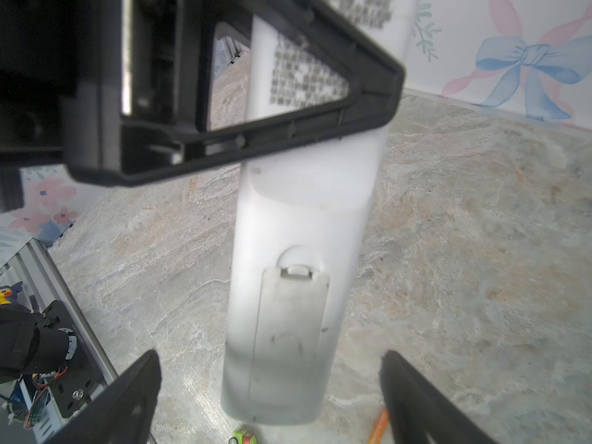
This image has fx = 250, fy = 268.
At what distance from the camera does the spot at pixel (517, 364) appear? ~311 millimetres
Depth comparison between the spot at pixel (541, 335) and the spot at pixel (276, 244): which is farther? the spot at pixel (541, 335)
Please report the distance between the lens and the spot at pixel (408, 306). ~354 millimetres
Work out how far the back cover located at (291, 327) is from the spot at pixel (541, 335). ~373 millimetres
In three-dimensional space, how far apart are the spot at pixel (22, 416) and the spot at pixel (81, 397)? ~115 millimetres
